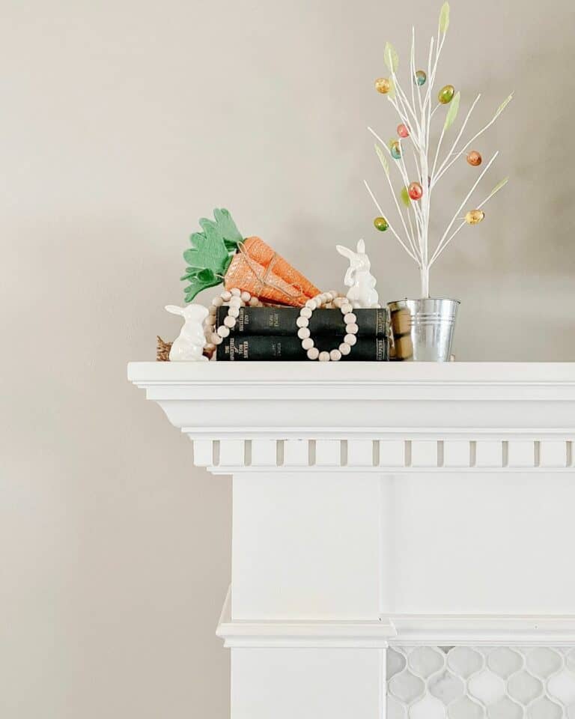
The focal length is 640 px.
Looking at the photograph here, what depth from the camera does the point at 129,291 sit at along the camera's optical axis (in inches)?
43.6

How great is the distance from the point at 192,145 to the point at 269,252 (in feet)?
1.32

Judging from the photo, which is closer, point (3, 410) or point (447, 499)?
point (447, 499)

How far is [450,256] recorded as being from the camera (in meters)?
1.08

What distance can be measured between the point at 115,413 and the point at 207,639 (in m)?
0.42

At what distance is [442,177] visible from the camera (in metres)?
1.09

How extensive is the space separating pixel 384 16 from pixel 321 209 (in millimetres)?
353

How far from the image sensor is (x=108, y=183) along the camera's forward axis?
3.67ft

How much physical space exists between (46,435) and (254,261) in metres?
0.55

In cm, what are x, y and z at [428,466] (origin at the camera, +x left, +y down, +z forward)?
(-16, 12, 74)

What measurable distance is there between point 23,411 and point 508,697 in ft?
2.82

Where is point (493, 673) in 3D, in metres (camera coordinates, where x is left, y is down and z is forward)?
(-0.25, 0.38, 0.77)

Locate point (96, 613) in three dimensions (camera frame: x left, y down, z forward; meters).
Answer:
(0.33, 0.43, 1.09)

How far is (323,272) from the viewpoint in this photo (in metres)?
1.09

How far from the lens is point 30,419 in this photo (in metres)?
1.11

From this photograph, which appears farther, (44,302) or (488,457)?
(44,302)

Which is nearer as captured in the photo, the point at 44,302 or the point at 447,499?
the point at 447,499

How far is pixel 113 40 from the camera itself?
112 centimetres

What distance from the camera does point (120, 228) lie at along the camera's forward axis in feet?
3.66

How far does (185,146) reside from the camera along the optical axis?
111 cm

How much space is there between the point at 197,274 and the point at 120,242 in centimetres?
35
